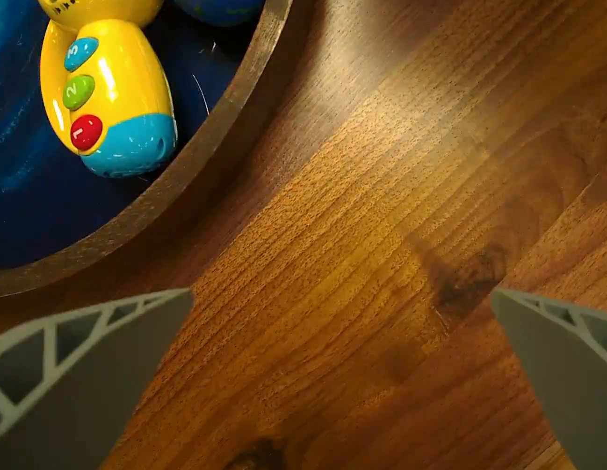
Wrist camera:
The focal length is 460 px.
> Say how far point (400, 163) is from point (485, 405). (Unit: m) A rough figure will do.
approximately 0.14 m
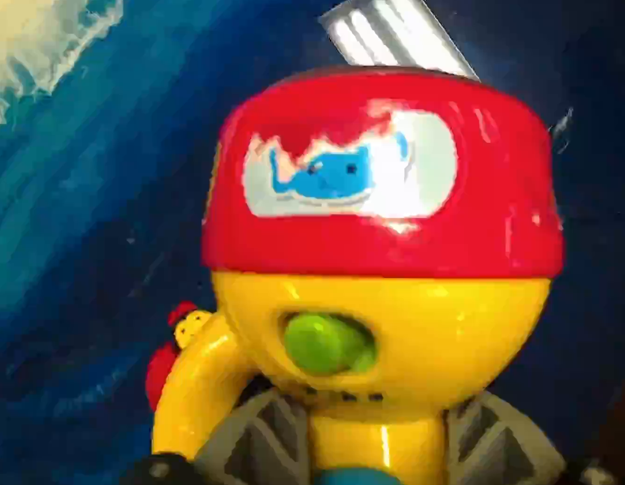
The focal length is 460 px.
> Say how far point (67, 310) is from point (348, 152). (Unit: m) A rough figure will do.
approximately 0.15 m
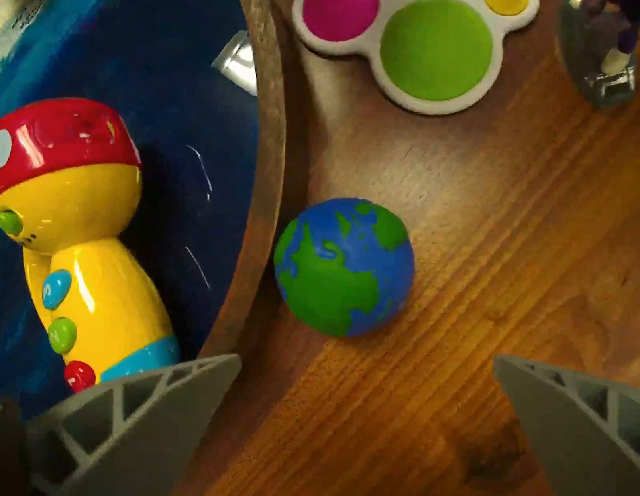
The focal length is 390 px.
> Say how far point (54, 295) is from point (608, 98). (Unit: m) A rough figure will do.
approximately 0.30 m
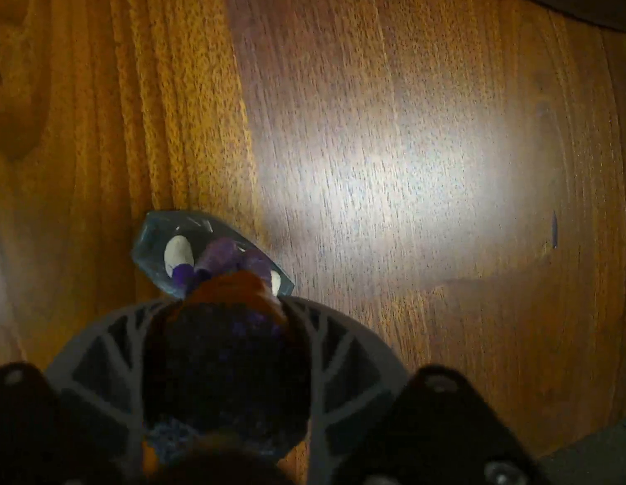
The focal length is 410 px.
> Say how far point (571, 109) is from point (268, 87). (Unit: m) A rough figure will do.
approximately 0.15 m
